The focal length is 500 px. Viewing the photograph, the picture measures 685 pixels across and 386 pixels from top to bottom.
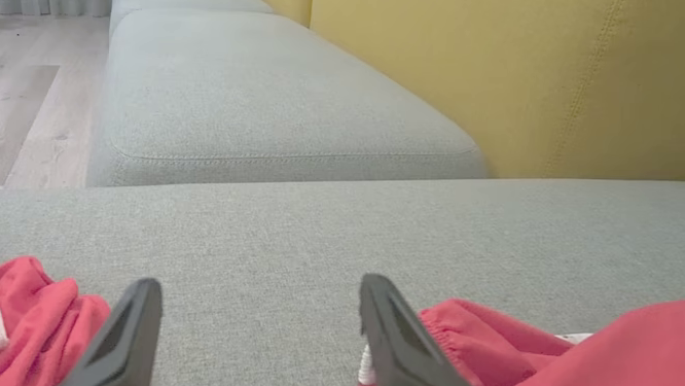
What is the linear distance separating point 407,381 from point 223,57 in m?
0.92

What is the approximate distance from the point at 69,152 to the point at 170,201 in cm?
111.6

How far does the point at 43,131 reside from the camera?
1465 mm

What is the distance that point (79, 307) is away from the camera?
234 millimetres

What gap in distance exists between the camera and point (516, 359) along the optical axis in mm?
234

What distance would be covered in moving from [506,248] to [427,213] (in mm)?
74

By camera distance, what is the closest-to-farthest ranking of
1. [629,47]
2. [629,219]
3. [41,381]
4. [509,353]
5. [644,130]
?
[41,381]
[509,353]
[629,219]
[629,47]
[644,130]

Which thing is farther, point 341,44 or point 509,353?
point 341,44

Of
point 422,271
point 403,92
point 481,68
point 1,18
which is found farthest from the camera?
point 1,18

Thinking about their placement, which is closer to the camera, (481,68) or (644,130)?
(644,130)

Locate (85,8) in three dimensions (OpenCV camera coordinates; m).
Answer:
(-1.735, -1.265, 3.310)

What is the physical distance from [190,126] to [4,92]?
5.043 feet

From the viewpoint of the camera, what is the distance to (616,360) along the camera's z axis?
0.764 feet

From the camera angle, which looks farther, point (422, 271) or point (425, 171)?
point (425, 171)

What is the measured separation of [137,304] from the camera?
8.6cm

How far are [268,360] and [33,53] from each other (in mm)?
2631

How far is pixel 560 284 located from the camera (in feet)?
1.21

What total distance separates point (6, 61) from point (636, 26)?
238.0 centimetres

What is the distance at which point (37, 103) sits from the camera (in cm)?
168.0

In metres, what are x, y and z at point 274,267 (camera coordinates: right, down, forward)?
(-0.046, 0.050, 0.338)

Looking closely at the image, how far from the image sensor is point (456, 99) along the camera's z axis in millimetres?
921

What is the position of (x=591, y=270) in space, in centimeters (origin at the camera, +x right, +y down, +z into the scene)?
(17.9, 5.7, 39.2)

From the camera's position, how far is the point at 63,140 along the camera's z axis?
1.42 m
